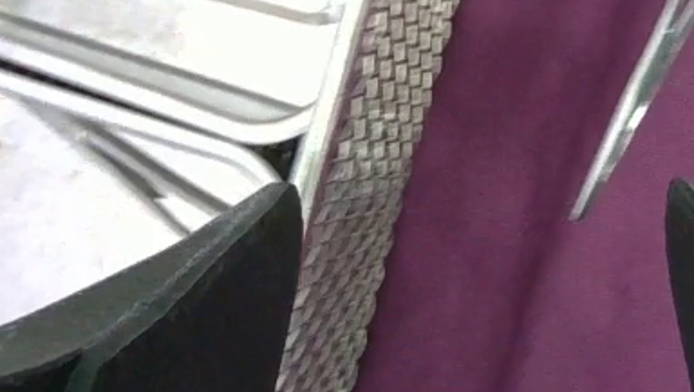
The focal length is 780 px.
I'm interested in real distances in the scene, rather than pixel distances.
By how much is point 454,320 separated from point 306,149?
3.20 inches

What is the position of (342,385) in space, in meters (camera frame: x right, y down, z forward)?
(0.000, 0.052, 0.227)

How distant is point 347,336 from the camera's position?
0.714ft

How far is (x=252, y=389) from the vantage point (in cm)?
12.5

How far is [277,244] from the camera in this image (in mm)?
136

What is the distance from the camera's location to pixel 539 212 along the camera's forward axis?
0.694 ft

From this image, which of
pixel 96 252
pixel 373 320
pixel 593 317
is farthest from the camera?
pixel 96 252

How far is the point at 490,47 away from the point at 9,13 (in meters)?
0.181

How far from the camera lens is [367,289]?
0.721 feet

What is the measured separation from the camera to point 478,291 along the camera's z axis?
221mm

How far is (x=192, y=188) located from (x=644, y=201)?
5.56 inches

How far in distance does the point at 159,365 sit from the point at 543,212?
0.459ft

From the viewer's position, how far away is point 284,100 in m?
0.244

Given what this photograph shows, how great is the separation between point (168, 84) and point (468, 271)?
114 millimetres

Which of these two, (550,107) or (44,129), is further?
(44,129)

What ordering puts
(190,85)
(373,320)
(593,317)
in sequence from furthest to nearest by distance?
(190,85)
(373,320)
(593,317)

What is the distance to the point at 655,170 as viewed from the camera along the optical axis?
0.196 meters

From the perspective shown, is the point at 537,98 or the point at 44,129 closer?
the point at 537,98

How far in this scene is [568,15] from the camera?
205 mm

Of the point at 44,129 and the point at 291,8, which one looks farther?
the point at 44,129

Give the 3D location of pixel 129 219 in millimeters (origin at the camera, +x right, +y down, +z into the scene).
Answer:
(-69, 7, 275)

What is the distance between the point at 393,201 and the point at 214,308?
11.5cm

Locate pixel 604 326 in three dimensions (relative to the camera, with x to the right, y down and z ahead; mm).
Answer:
(68, 35, 204)
